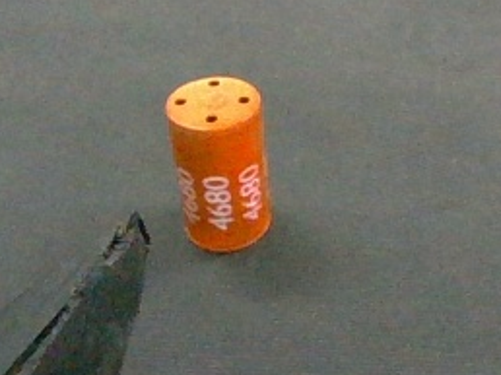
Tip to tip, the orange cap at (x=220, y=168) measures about 4 inches.
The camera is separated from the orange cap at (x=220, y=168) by 15 inches.
